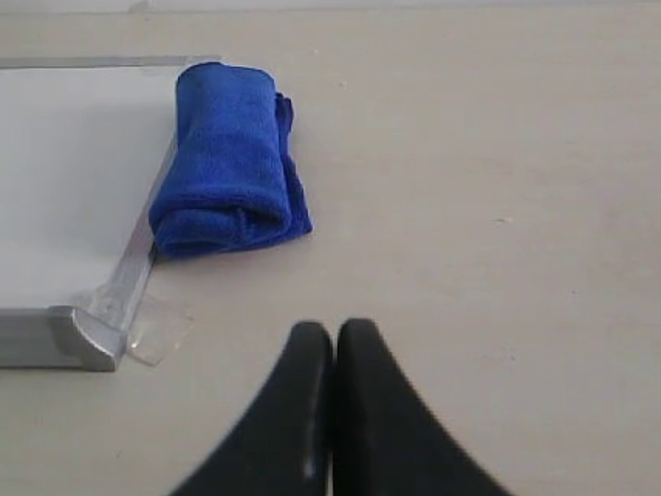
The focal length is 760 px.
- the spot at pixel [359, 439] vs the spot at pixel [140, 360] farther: the spot at pixel [140, 360]
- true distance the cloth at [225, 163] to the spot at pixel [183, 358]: 4.1 inches
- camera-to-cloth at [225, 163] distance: 15.7 inches
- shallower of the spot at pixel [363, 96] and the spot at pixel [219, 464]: the spot at pixel [219, 464]
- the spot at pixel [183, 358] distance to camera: 13.8 inches
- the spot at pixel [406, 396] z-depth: 3.7 inches
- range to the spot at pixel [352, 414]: 3.7 inches
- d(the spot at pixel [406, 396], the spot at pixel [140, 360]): 10.8 inches
